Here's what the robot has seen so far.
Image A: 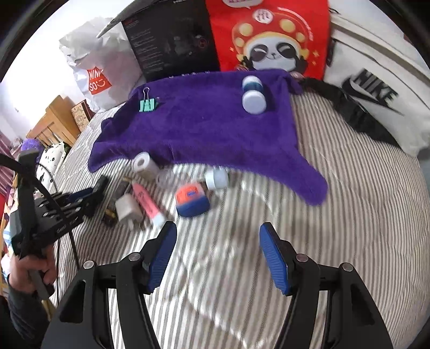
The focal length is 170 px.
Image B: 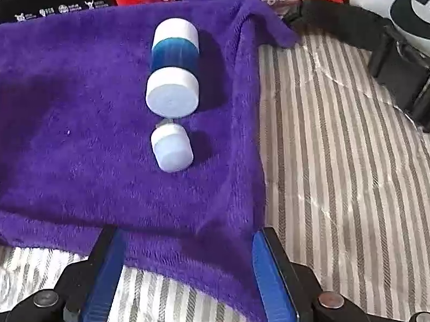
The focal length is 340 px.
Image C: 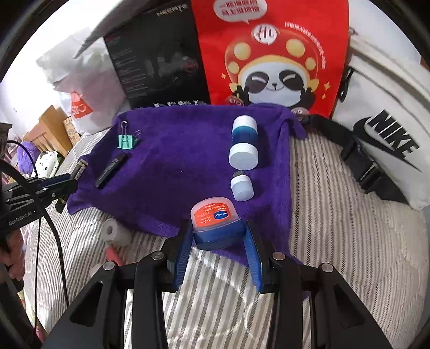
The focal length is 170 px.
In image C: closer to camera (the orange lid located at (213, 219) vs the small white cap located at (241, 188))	the orange lid
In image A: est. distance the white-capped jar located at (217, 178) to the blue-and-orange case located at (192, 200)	0.035 metres
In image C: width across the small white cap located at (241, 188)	0.023 metres
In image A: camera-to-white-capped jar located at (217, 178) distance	0.179 metres
